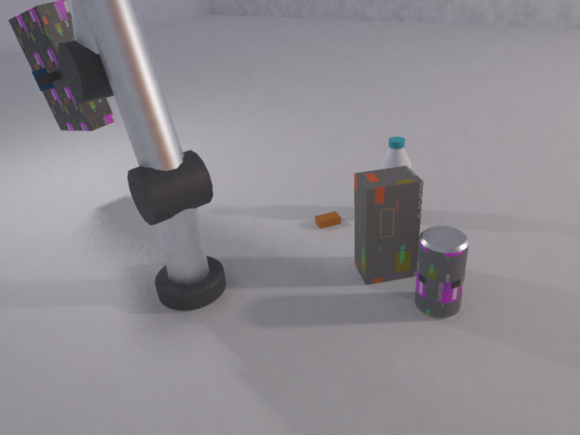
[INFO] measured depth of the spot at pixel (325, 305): 74 cm
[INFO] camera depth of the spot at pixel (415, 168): 115 cm
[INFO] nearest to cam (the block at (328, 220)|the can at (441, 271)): The can
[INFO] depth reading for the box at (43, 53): 90 cm
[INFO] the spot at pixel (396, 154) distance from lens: 89 cm
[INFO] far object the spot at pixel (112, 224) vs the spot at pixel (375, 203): The spot at pixel (112, 224)
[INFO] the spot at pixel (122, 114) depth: 65 cm
